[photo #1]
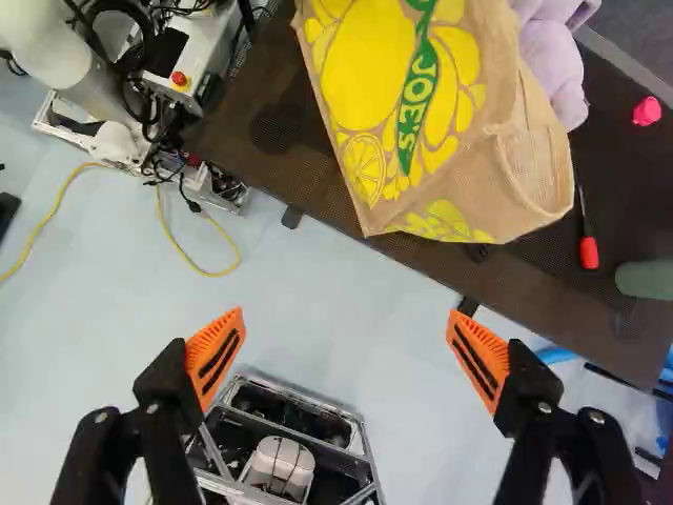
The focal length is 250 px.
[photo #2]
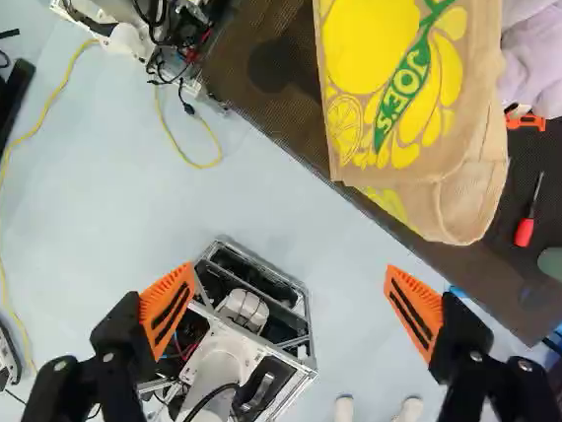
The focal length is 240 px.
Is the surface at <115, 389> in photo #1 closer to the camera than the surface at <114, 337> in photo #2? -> no
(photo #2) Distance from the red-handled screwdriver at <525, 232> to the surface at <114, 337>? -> approximately 73.5 centimeters
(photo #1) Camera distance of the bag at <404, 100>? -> approximately 32.1 centimeters
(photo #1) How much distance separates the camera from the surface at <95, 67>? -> approximately 49.4 centimeters
